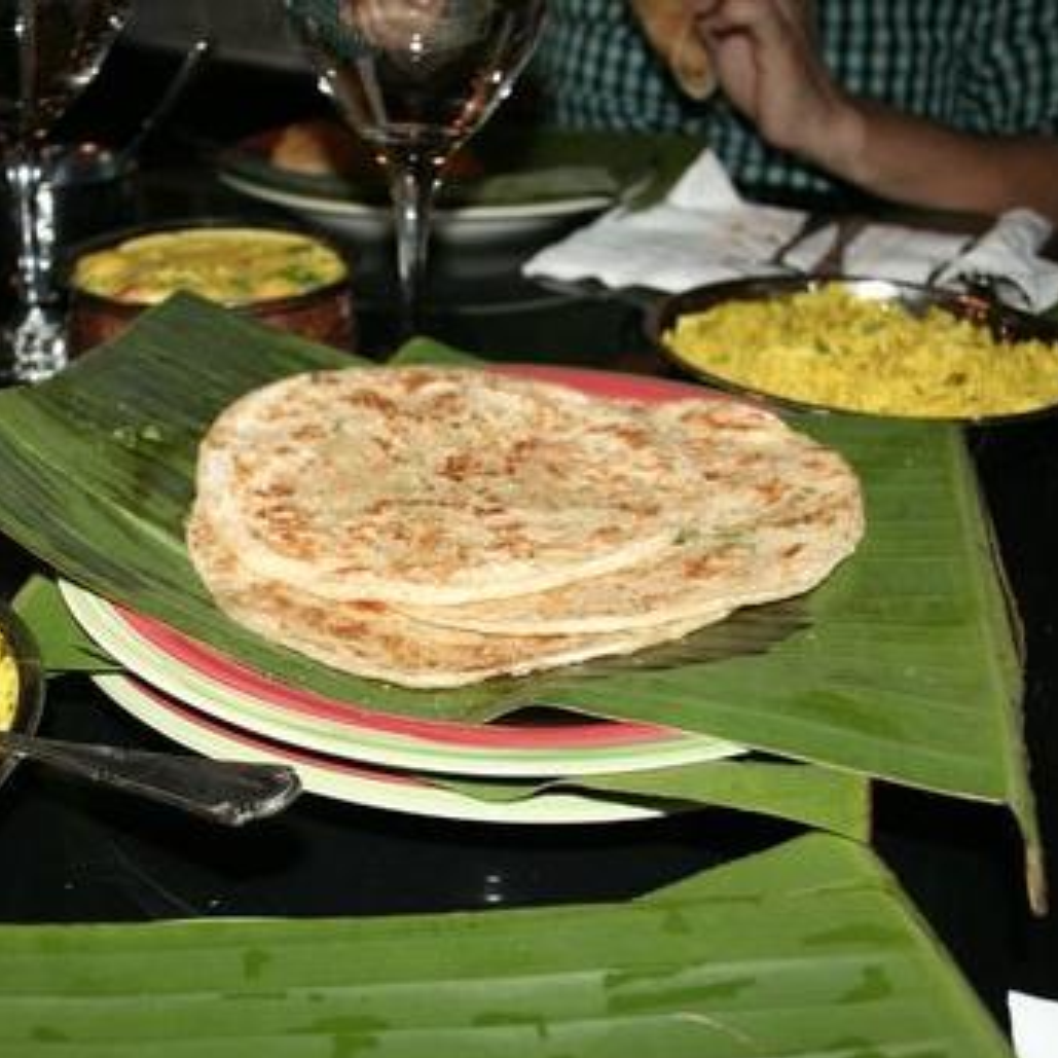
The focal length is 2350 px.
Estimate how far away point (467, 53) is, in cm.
103.0
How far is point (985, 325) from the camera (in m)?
1.110
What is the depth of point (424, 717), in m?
0.740
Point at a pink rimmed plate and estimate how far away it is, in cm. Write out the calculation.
Location: (387, 729)
Edge pixels: (103, 649), (738, 748)
Size in the image = √((738 - 103)² + (748 - 649)²) = 643 px
True size ≈ 20.1 cm
Distance = focal length · true size / size in the image = 2350 · 20.1 / 643 = 73.5 cm
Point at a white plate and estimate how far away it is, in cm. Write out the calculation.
Location: (353, 772)
Edge pixels: (94, 680), (661, 815)
Size in the image = √((661 - 94)² + (815 - 680)²) = 583 px
True size ≈ 18.3 cm
Distance = focal length · true size / size in the image = 2350 · 18.3 / 583 = 73.8 cm
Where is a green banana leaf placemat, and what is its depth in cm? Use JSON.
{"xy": [741, 677], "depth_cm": 75.5}
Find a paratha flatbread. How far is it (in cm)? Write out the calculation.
Location: (393, 630)
Edge pixels: (214, 593), (701, 624)
Size in the image = √((701 - 214)² + (624 - 593)²) = 488 px
True size ≈ 16.4 cm
Distance = focal length · true size / size in the image = 2350 · 16.4 / 488 = 79.0 cm
